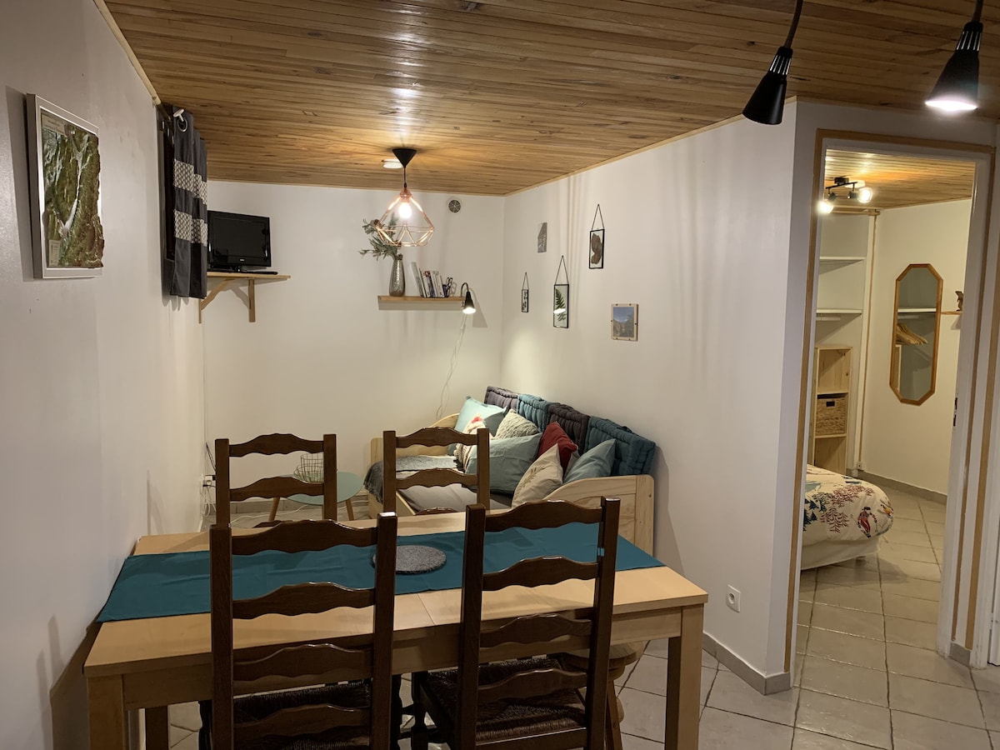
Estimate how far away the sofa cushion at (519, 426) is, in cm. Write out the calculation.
Opposite edges: (494, 436), (539, 431)
True size ≈ 29.6 cm
Apparent size = sqrt((539 - 494)^2 + (436 - 431)^2) = 45 px
Focal length ≈ 740 px
Depth = focal length * true size / apparent size = 740 * 29.6 / 45 = 486.8 cm
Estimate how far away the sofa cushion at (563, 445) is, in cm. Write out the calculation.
Opposite edges: (543, 431), (576, 452)
True size ≈ 22.8 cm
Apparent size = sqrt((576 - 543)^2 + (452 - 431)^2) = 39 px
Depth = focal length * true size / apparent size = 740 * 22.8 / 39 = 432.6 cm
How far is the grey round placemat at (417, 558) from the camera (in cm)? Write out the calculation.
Opposite edges: (395, 559), (446, 559)
True size ≈ 15.4 cm
Apparent size = 446 - 395 = 51 px
Depth = focal length * true size / apparent size = 740 * 15.4 / 51 = 223.5 cm
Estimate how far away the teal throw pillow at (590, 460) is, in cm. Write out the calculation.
Opposite edges: (564, 483), (615, 440)
True size ≈ 33.9 cm
Apparent size = sqrt((615 - 564)^2 + (483 - 440)^2) = 67 px
Depth = focal length * true size / apparent size = 740 * 33.9 / 67 = 374.4 cm
